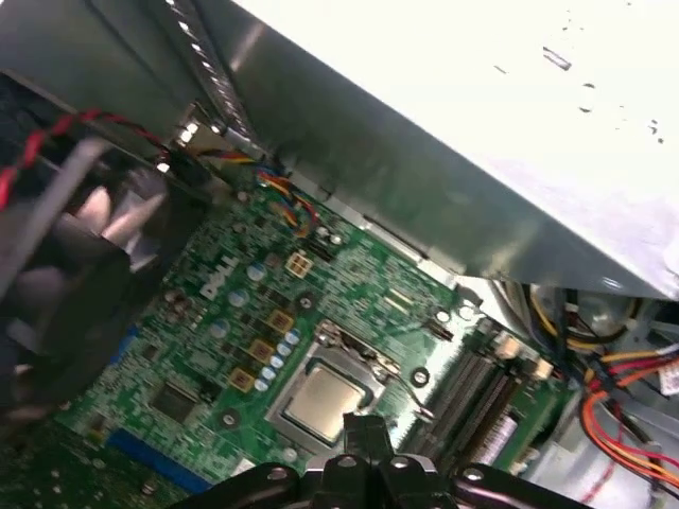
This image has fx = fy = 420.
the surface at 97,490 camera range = 18.0 cm
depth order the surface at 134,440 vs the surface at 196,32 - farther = The surface at 134,440
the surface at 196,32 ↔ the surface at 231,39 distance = 1.6 cm
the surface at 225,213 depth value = 22.6 cm
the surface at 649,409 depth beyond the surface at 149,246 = 3.6 cm
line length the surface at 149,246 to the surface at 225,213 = 6.3 cm
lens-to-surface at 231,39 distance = 10.8 cm
